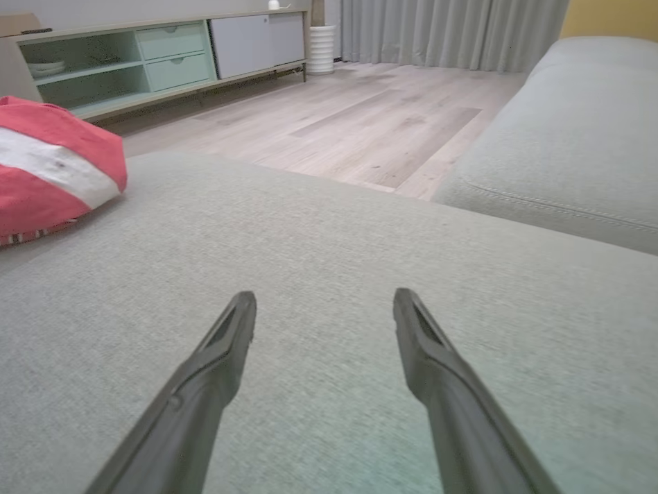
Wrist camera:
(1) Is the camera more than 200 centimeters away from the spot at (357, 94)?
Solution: yep
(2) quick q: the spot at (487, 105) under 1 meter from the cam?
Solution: nope
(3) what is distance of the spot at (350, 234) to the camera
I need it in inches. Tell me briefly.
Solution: The distance between the lens and the spot at (350, 234) is 10.7 inches.
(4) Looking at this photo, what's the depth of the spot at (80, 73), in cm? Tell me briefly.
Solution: The z-distance from the camera to the spot at (80, 73) is 159.1 centimeters.
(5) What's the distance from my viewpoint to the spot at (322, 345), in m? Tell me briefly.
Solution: The spot at (322, 345) is at a depth of 0.177 meters.
